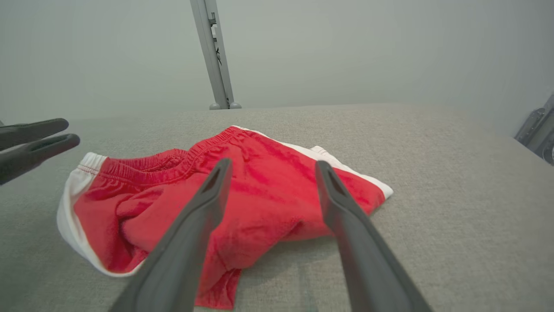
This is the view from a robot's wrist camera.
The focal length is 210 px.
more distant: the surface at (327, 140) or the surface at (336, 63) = the surface at (336, 63)
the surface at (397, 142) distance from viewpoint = 280 millimeters
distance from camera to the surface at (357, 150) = 270 millimeters
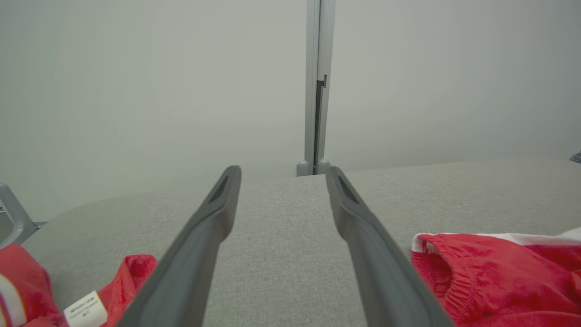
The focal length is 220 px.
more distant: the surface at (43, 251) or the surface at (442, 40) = the surface at (442, 40)
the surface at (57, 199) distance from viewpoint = 693 millimeters
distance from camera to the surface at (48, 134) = 592 millimeters
